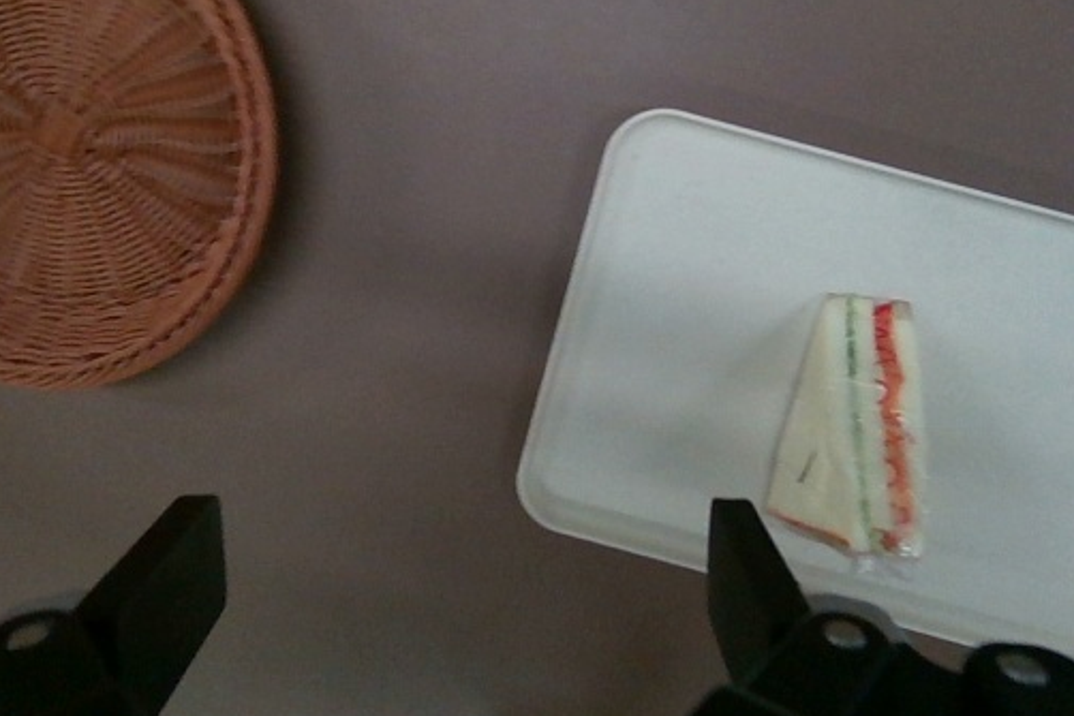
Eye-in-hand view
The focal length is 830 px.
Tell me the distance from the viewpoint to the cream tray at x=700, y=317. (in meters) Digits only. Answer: 0.491
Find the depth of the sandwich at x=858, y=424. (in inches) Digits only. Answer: 17.2
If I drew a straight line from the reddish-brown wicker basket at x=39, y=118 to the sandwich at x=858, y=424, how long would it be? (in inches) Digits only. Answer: 19.8
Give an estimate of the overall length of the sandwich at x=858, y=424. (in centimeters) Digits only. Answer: 13.7
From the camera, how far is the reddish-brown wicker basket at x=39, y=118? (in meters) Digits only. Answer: 0.497
